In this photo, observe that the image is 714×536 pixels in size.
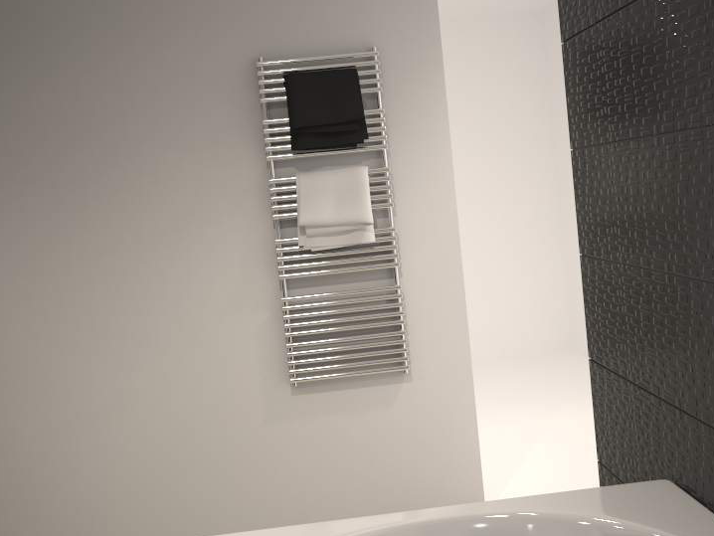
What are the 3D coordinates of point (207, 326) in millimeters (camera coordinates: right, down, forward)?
(-587, 229, 3470)

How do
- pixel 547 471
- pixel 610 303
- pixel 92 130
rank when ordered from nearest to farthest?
1. pixel 610 303
2. pixel 92 130
3. pixel 547 471

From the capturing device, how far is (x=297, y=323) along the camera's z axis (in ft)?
11.3

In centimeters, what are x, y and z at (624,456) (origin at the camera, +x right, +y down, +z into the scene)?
(66, 46, 217)

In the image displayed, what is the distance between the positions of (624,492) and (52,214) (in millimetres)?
2420

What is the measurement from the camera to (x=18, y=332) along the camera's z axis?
11.2 ft

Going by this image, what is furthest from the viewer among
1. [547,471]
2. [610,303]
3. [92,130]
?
[547,471]

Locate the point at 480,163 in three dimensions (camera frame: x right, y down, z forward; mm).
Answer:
(917, -774, 6503)

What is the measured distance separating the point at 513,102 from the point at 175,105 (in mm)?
3657

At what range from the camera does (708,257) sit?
1.60 metres

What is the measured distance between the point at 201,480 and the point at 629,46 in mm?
2436

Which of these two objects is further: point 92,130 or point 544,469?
point 544,469

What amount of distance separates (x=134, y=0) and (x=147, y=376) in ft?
4.77

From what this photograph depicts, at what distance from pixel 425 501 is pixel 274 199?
1357 mm

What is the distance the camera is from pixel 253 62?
11.1 ft

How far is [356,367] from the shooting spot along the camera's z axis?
352 centimetres

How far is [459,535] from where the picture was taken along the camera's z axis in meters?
1.80

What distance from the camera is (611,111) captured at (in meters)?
2.00

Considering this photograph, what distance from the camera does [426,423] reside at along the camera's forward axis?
3.56 meters

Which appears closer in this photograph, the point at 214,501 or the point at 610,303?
the point at 610,303

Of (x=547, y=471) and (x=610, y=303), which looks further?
(x=547, y=471)

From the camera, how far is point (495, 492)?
385 centimetres

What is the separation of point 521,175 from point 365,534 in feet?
16.6
